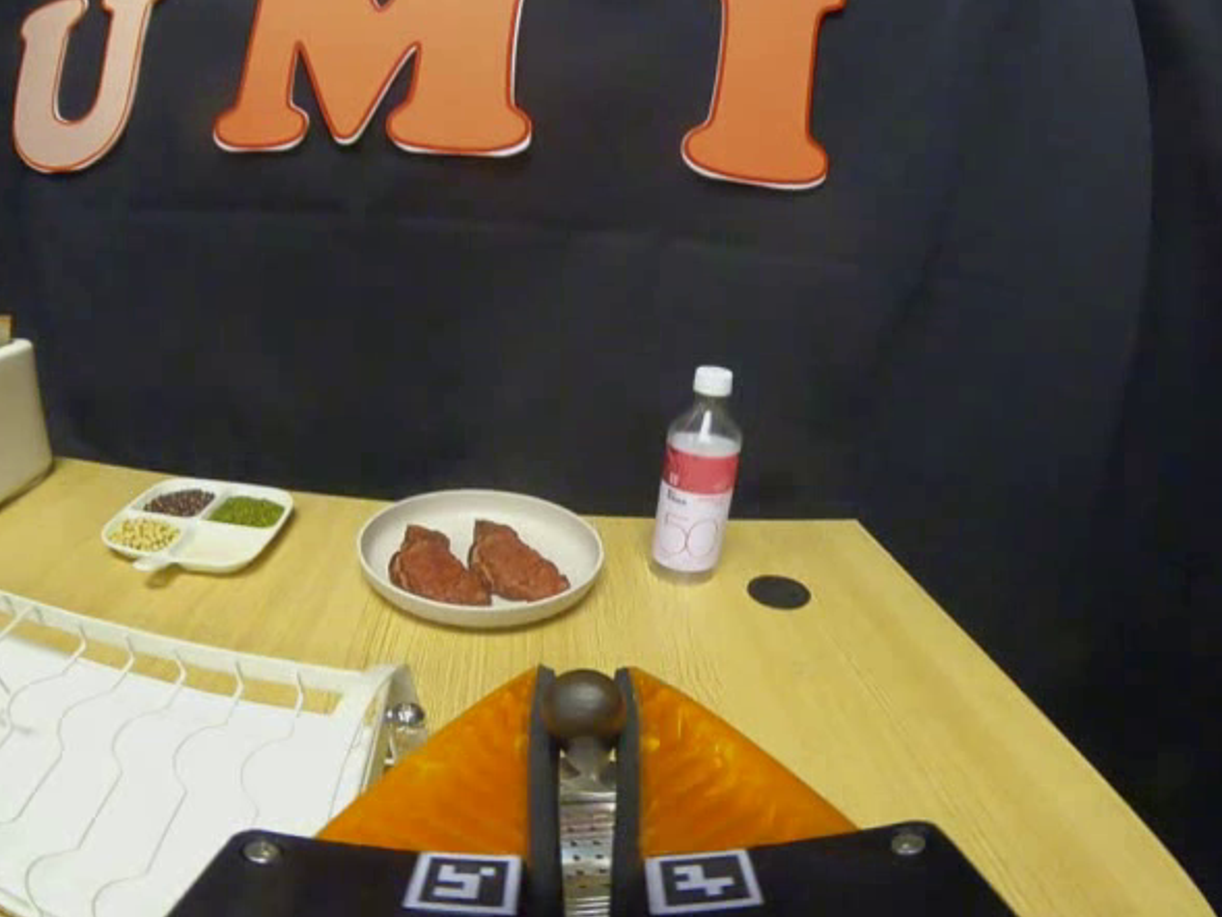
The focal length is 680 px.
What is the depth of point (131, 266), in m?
0.613
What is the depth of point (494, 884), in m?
0.060
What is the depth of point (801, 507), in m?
0.680
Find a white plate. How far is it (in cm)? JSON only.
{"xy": [554, 532], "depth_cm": 54.1}
